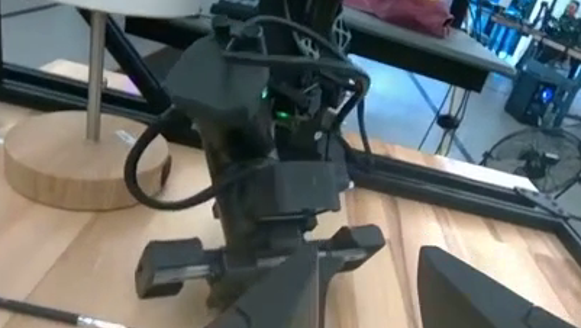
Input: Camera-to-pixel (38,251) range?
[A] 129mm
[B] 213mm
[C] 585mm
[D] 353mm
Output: D
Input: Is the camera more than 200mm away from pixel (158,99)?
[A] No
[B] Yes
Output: B
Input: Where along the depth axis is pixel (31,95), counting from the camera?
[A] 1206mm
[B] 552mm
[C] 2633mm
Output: B
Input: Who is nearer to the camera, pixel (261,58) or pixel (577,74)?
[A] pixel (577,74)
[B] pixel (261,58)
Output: B
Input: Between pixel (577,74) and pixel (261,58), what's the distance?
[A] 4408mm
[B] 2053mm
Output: A
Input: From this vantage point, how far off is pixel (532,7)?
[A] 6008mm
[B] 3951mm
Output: B
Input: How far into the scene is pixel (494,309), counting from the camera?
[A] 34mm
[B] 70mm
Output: B
